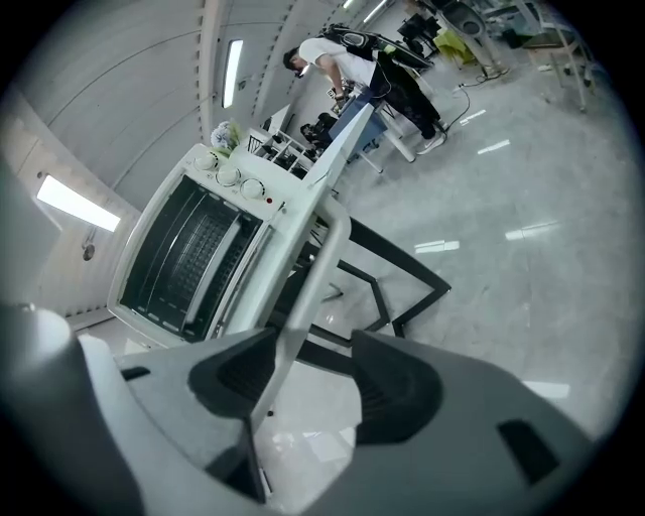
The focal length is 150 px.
1. Does the camera see the point at (341, 316) from a shorter distance than the point at (327, 298)? Return a boolean.
true
2. If I drew a straight line from the point at (297, 389) to the point at (327, 298), how long would it be (cm)? Tell me briefly.
Around 83.2 cm, point to point.
3. Say the depth of the point at (406, 143). In cm, please. Answer in a sentence.
The camera is 145.3 cm from the point at (406, 143).
4. The point at (359, 179) to the point at (454, 226), how far (cm)? Answer in a sentence.
It's about 178.6 cm.
5. So how far away from us is the point at (359, 179) in this picture (cm)? Tell me briefly.
About 212.3 cm from the camera.
6. Out of the point at (297, 389) and the point at (454, 226), which is closer in? Tell me briefly.
Should be the point at (454, 226).
7. Can you tell how far the point at (359, 316) is from the camera (cm)? Tell me briefly.
Roughly 96.1 cm.
